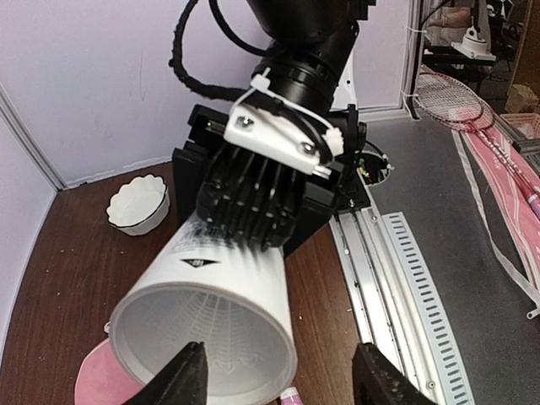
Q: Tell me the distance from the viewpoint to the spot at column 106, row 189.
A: 618 mm
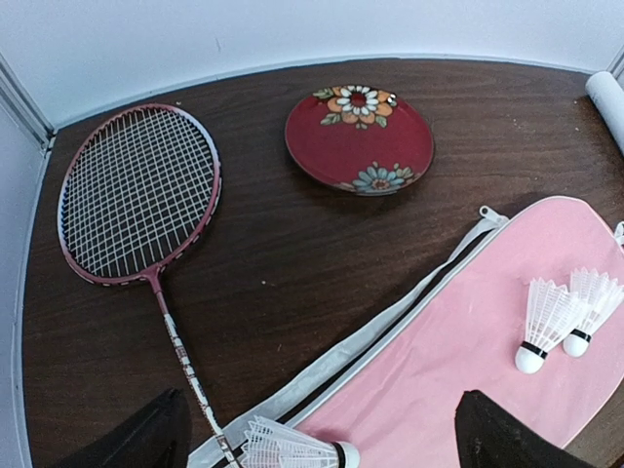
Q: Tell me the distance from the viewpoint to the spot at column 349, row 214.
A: 305 mm
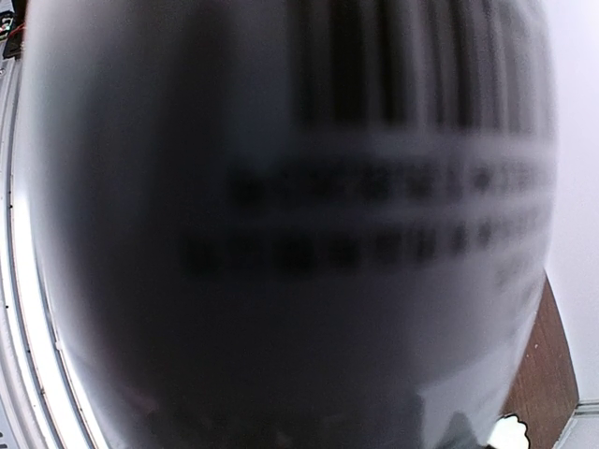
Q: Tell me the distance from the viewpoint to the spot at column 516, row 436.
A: 288 mm
